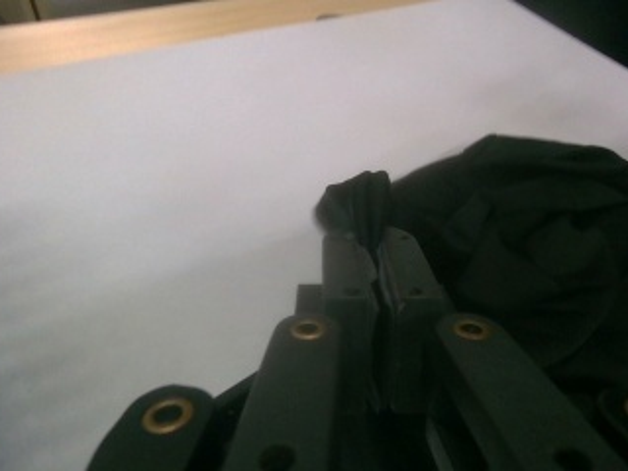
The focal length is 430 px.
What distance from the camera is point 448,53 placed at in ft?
1.371

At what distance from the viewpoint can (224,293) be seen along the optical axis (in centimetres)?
21.1

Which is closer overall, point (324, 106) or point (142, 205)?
point (142, 205)

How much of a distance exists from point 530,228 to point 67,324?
226mm

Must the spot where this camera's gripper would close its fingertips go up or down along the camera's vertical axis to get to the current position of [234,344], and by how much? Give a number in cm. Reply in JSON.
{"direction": "down", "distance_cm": 4.4}

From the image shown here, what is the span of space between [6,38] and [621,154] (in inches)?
20.44

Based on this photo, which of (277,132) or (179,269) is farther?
(277,132)

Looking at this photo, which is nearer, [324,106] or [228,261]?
[228,261]

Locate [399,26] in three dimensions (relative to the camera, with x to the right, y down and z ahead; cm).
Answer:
(8.8, -21.6, 43.5)

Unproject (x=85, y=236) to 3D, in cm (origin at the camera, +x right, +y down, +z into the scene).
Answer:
(-11.6, 0.1, 21.7)

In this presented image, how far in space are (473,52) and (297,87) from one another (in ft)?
0.703

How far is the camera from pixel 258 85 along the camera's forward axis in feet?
1.067

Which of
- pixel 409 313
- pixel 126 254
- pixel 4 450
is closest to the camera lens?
pixel 409 313

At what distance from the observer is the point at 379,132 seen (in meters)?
0.317

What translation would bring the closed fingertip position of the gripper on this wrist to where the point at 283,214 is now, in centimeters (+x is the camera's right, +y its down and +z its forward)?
(-3.1, -1.9, 13.8)

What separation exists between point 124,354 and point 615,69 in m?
0.566

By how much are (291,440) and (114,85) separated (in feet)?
1.008

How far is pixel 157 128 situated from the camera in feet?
0.907

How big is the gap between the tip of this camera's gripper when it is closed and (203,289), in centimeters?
12.1

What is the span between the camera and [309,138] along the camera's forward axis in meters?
0.297

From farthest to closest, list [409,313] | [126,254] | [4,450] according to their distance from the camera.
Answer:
[126,254] → [4,450] → [409,313]

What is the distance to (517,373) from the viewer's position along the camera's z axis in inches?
2.38

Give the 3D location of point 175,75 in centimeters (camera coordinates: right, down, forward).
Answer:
(-10.2, -11.8, 31.4)

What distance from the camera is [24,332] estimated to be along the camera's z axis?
0.600ft

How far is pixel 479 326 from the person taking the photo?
0.072 metres

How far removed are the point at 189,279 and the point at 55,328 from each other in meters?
0.060

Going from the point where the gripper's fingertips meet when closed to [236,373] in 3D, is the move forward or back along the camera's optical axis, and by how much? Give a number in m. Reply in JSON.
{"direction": "forward", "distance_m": 0.076}
